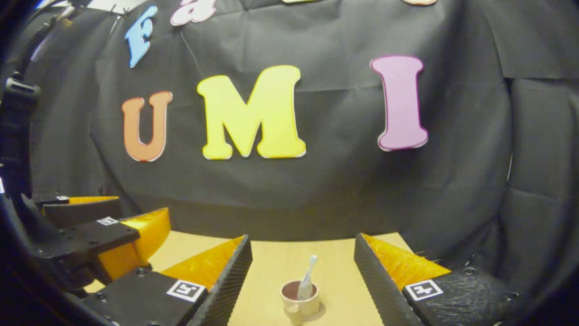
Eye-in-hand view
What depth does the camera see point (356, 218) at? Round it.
Approx. 69cm.
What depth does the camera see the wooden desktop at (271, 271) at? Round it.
Approx. 59cm.
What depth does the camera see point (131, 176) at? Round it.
Approx. 80cm.
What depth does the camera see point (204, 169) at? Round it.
Approx. 72cm.
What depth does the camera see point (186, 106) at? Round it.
Approx. 70cm.
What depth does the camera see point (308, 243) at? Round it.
Approx. 74cm.
